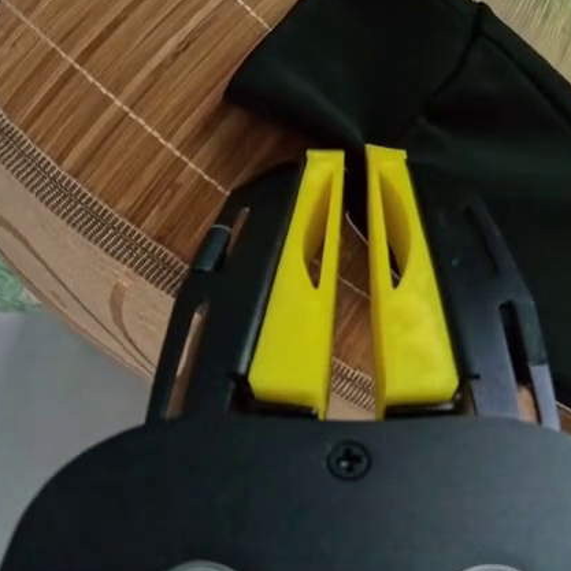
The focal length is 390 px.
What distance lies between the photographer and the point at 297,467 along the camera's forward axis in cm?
5.7

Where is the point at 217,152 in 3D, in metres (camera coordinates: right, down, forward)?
(-0.034, -0.062, 0.177)

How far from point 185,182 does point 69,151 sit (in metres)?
0.06

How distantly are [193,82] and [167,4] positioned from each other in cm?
4.3

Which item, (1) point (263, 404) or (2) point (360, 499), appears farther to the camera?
(1) point (263, 404)

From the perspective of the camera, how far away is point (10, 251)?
27.3cm

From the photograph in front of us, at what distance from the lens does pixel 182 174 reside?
17.6 centimetres

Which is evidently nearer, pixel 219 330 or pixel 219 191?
pixel 219 330

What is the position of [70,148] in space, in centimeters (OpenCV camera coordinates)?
(-10.0, -5.5, 15.6)

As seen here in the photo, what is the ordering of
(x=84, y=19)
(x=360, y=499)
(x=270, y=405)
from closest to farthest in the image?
1. (x=360, y=499)
2. (x=270, y=405)
3. (x=84, y=19)

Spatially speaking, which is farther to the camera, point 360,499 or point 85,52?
point 85,52

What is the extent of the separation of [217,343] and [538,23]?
0.34 m

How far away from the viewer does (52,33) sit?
143mm

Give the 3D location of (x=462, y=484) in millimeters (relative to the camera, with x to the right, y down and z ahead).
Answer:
(24, 31, 52)

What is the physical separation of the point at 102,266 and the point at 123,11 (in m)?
0.13

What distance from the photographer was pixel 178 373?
0.250 feet

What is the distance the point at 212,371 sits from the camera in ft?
0.24

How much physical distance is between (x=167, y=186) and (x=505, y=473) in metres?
0.17

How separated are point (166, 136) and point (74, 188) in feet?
0.16

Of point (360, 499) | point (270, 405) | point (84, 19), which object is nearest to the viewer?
point (360, 499)

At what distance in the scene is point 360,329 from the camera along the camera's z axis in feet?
0.70

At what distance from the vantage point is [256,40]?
0.549 ft

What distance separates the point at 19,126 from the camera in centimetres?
14.8
